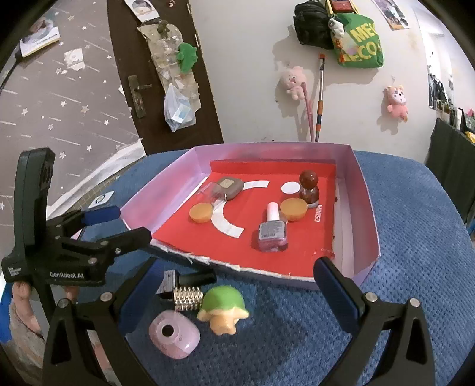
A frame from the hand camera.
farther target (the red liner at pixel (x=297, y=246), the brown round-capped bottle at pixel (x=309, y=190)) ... brown round-capped bottle
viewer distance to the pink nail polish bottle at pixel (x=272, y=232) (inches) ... 8.2
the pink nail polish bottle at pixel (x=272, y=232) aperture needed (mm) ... 33
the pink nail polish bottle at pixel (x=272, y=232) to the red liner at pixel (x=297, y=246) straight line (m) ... 0.035
